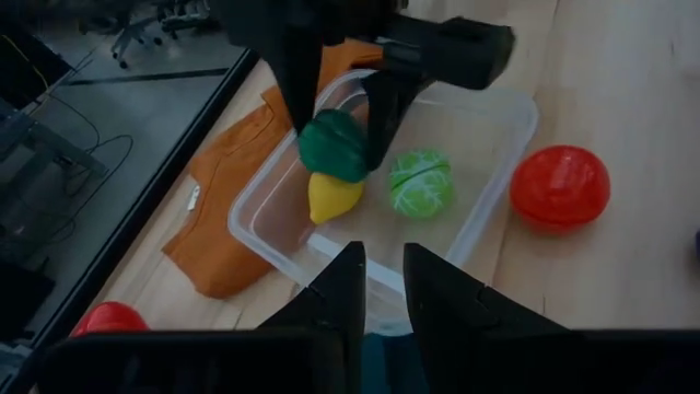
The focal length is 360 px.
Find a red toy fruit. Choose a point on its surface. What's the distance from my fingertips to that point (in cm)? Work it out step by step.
Where the fingertips would meet: pixel (385, 262), depth ≈ 11.0 cm
Red toy fruit: pixel (560, 184), depth ≈ 20.6 cm
Ahead = object depth - fingertip depth = 20.6 - 11.0 = 9.6 cm
Right of the fingertips ≈ 11.2 cm
Down from the fingertips ≈ -2.8 cm
Total distance = √(ahead² + right² + down²) = √(9.6² + 11.2² + (-2.8)²) = 15.0 cm
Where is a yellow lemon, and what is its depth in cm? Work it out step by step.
Position in the image: (334, 193)
Edge pixels: (308, 196), (354, 205)
Size in the image = √((354 - 308)² + (205 - 196)²) = 47 px
Physical size ≈ 3.7 cm
Depth = focal length × physical size / size in the image = 360 × 3.7 / 47 = 28.3 cm
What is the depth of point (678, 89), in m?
0.251
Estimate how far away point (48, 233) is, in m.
2.211
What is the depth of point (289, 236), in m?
0.301
